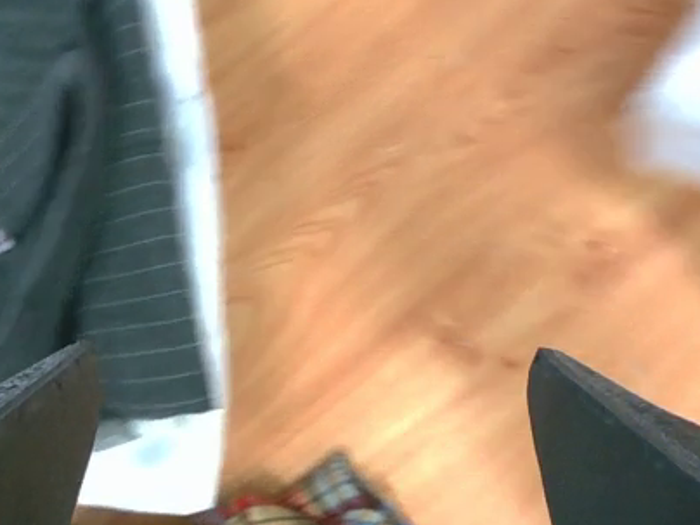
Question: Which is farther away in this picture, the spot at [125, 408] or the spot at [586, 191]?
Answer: The spot at [586, 191]

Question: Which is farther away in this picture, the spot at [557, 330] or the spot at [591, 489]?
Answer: The spot at [557, 330]

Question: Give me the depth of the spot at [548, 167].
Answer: 41.3 cm

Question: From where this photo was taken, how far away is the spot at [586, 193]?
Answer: 40.8 cm

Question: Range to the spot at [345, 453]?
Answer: 42.9 cm

